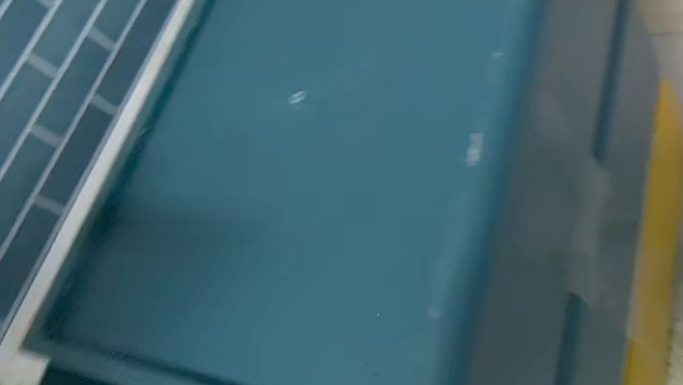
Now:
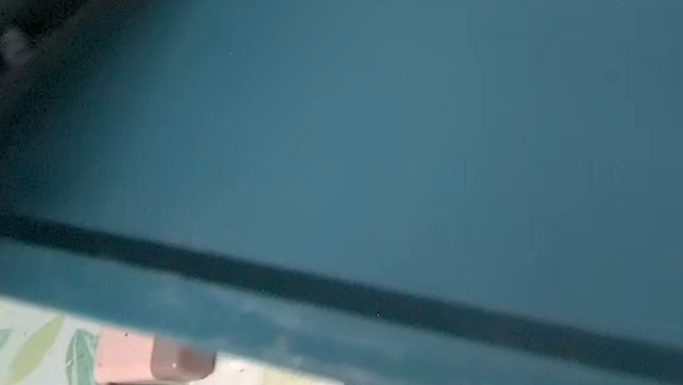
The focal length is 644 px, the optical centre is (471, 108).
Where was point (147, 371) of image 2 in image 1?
hidden
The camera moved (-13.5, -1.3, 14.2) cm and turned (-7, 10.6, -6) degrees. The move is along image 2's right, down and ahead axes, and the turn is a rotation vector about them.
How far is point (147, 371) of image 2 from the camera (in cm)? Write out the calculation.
Match in image 1: hidden, so can't triangulate
Depth ≈ 28.4 cm
